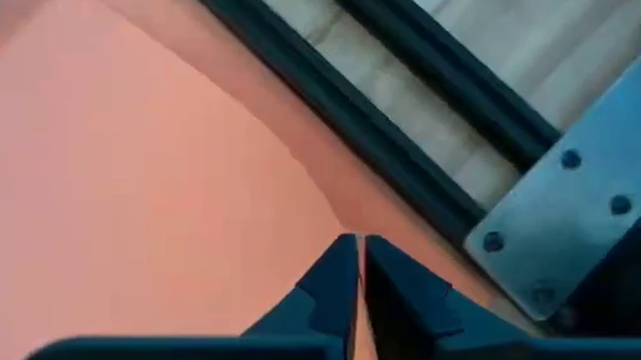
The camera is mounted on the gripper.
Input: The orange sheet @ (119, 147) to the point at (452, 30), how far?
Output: roughly 0.177 metres
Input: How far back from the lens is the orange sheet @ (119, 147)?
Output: roughly 0.207 metres
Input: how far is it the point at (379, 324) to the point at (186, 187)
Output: roughly 0.143 metres
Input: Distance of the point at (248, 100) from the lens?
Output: roughly 0.209 metres
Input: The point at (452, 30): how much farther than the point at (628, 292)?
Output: roughly 0.047 metres
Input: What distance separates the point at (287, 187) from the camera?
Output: roughly 0.201 metres
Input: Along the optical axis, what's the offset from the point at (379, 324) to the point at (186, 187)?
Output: roughly 0.114 metres
